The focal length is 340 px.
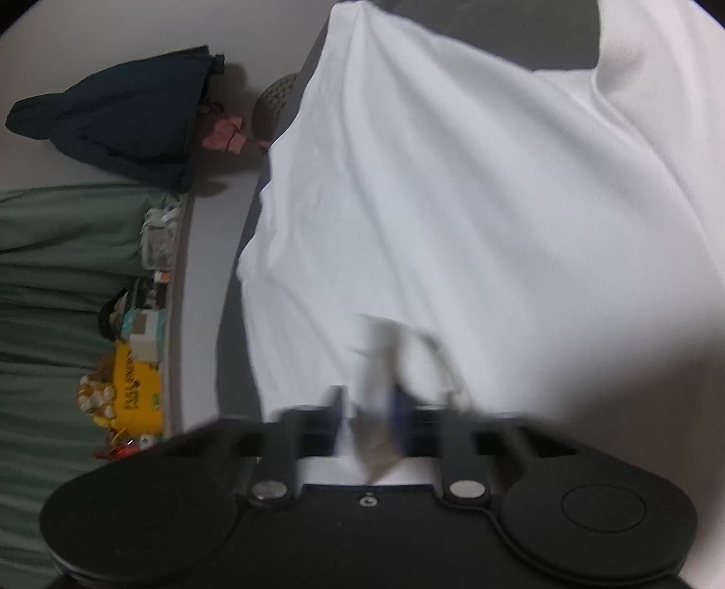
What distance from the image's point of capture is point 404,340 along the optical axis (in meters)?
0.131

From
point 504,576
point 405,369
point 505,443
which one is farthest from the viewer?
point 405,369

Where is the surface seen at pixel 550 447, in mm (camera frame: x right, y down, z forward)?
(46, 33, 75)

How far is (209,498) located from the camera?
5.1cm

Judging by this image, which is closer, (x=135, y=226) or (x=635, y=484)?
(x=635, y=484)

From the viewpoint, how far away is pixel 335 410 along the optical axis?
0.105 meters

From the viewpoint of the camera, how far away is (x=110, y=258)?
3.273 ft

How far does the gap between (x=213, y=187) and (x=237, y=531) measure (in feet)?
4.709

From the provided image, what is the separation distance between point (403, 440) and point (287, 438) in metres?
0.033

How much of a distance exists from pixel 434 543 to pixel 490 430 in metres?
0.044

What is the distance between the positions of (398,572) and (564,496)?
33 millimetres

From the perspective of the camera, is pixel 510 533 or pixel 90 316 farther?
pixel 90 316

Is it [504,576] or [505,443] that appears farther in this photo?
[505,443]

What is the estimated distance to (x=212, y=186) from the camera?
1.205m

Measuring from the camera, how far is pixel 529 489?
54 mm

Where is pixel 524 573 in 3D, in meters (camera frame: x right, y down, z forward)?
(0.023, 0.038, 0.037)

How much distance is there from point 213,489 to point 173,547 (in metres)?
0.017

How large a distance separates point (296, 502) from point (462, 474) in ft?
0.110

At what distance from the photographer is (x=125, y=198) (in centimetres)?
98.5

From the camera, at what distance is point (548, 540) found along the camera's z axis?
41 millimetres

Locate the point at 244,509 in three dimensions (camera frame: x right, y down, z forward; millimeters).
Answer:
(-23, 35, 52)

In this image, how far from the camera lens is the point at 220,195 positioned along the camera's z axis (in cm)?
119.7

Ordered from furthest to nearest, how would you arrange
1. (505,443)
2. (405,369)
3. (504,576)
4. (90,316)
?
1. (90,316)
2. (405,369)
3. (505,443)
4. (504,576)
